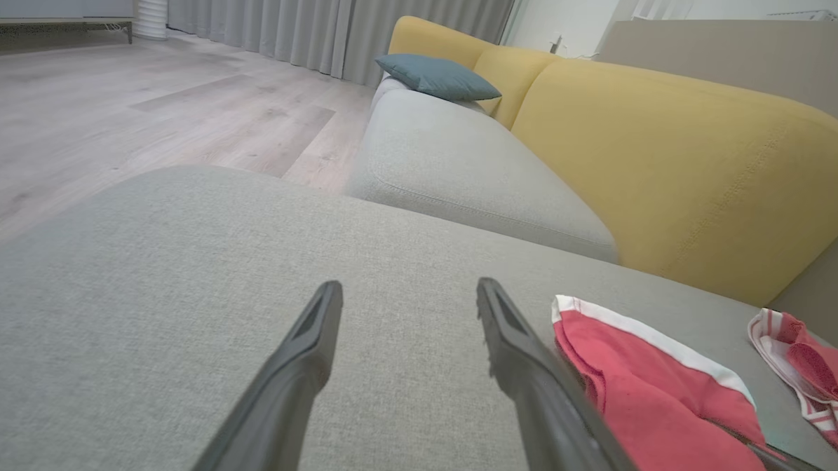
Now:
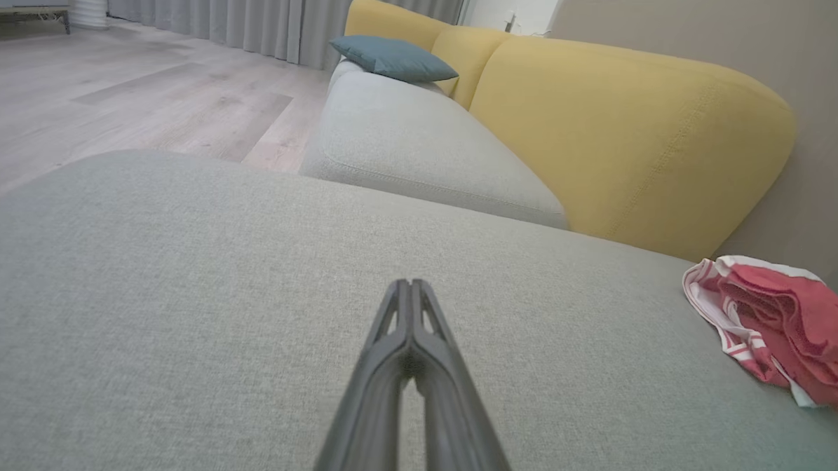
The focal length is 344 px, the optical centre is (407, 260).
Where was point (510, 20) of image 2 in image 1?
[555, 42]
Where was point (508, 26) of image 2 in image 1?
[554, 48]
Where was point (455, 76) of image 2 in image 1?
[498, 95]
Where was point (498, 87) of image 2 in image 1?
[543, 109]
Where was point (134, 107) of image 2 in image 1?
[187, 116]
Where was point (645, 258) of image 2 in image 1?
[710, 303]
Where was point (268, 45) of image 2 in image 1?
[313, 60]
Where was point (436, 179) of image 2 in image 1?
[484, 205]
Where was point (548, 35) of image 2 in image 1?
[596, 58]
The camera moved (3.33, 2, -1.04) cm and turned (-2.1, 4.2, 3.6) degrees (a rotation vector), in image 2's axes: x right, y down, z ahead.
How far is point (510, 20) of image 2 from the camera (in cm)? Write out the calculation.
Match in image 1: (555, 42)
Lens distortion: small
Without the rotation = (555, 42) rotated by (2.1, -4.2, -3.6) degrees = (515, 22)
Shift in x = 515 − 510 = 5 px, too small to triangulate
Depth by eye ≈ 207.9 cm
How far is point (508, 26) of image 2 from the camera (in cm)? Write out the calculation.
Match in image 1: (554, 48)
Lens distortion: small
Without the rotation = (554, 48) rotated by (2.1, -4.2, -3.6) degrees = (514, 28)
Shift in x = 514 − 508 = 6 px, too small to triangulate
Depth by eye ≈ 208.4 cm
